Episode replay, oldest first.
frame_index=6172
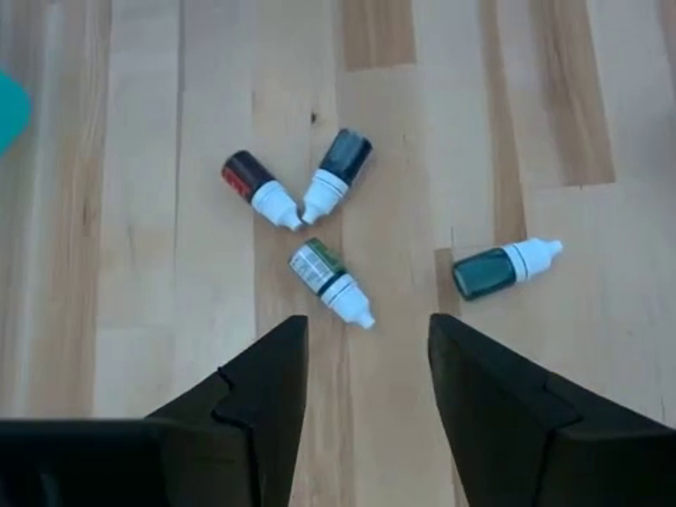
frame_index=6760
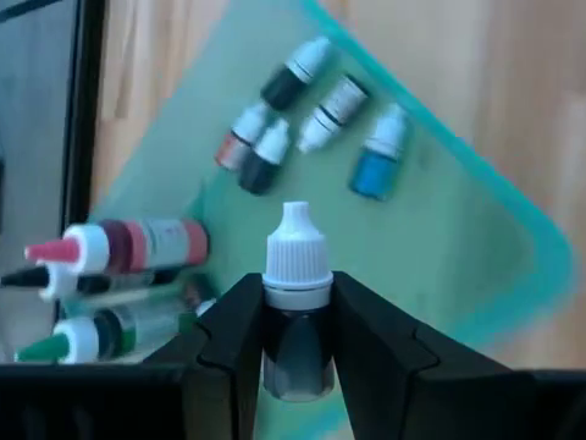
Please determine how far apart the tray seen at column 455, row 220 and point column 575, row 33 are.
0.093 m
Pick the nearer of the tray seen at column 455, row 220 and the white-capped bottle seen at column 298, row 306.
The white-capped bottle
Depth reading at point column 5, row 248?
2.266 m
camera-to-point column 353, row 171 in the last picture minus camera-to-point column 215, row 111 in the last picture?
-0.053 m
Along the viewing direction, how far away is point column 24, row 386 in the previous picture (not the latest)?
0.236 m
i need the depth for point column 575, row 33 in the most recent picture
0.179 m
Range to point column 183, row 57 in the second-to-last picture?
0.260 m
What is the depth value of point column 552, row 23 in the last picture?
0.183 m
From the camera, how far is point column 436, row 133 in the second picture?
0.206 m
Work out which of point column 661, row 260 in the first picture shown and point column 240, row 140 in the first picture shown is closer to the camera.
Point column 661, row 260 in the first picture shown
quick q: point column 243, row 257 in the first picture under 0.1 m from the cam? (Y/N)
N
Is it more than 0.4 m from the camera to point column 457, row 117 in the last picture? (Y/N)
N
